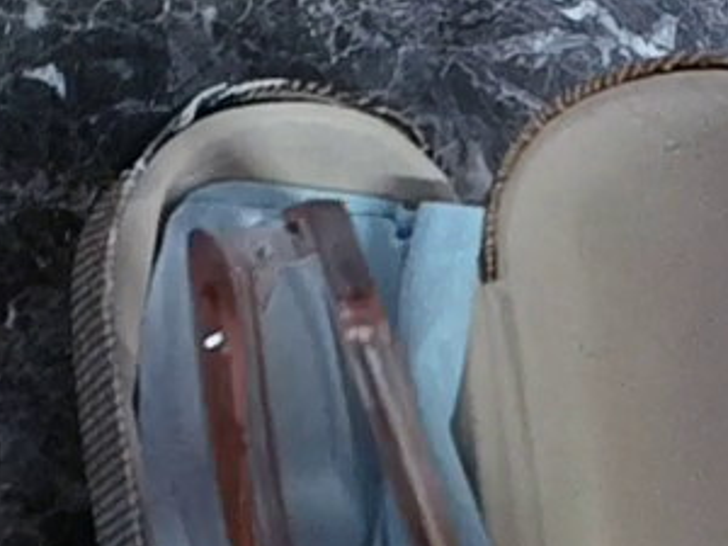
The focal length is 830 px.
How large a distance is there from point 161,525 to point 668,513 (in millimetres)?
61

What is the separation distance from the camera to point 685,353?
94mm

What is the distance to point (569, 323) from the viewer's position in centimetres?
10.4

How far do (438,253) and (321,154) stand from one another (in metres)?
0.020

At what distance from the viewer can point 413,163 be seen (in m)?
0.119

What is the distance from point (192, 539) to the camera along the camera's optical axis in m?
0.089

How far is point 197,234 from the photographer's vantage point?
94 millimetres

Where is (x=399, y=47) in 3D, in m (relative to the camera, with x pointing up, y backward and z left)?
(0.037, -0.134, -0.005)

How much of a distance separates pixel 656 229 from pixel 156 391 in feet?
0.198

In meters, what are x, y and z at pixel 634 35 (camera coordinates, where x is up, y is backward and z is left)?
(0.054, -0.174, -0.059)

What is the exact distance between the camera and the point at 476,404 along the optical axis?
10.8cm

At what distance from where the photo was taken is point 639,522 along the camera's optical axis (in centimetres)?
9.8

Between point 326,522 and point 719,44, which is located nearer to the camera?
point 326,522

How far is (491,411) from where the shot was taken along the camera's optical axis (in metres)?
0.108

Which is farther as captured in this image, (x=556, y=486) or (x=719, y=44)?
(x=719, y=44)

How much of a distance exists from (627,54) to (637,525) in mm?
111

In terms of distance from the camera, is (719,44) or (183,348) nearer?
(183,348)

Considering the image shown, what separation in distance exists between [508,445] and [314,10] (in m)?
0.071

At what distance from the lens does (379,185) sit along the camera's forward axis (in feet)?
0.374

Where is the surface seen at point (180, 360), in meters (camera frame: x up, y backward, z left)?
(-0.009, -0.090, 0.020)
